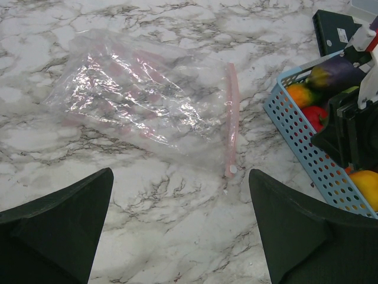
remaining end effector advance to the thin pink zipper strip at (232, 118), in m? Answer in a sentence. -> Along where the gripper points, the separation between its tips and the thin pink zipper strip at (232, 118) is 0.25 meters.
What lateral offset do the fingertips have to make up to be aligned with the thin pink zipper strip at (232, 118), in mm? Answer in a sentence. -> Lining my fingers up with the thin pink zipper strip at (232, 118) takes a sideways move of 89 millimeters to the right.
